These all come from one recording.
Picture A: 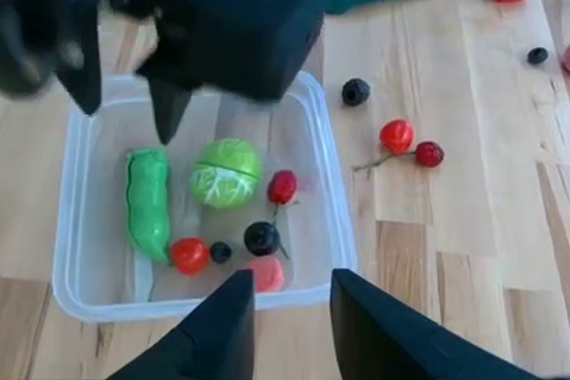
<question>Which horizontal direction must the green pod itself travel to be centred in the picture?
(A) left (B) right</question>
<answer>B</answer>
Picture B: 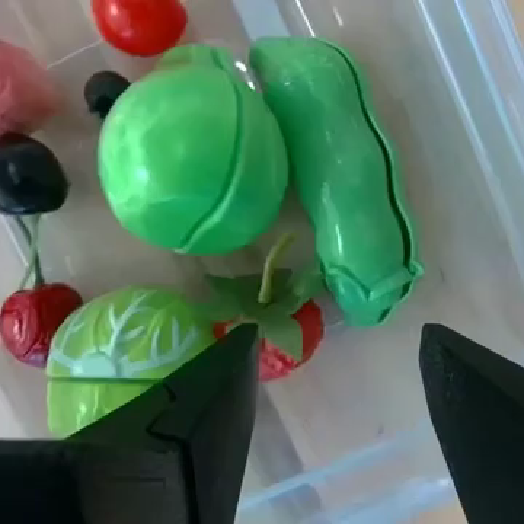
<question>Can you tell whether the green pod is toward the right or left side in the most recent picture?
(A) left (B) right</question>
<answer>B</answer>
